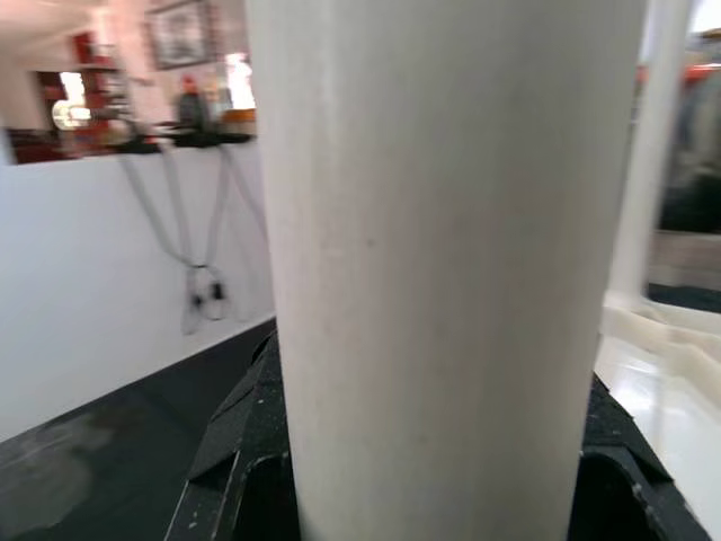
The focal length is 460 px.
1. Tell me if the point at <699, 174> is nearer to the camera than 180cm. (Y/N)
Y
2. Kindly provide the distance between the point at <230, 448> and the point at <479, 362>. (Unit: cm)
3.7cm
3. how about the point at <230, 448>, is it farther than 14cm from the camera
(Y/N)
N
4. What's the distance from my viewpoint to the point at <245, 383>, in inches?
2.9in
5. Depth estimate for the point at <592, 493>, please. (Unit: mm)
63mm
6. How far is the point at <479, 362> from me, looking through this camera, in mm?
50mm
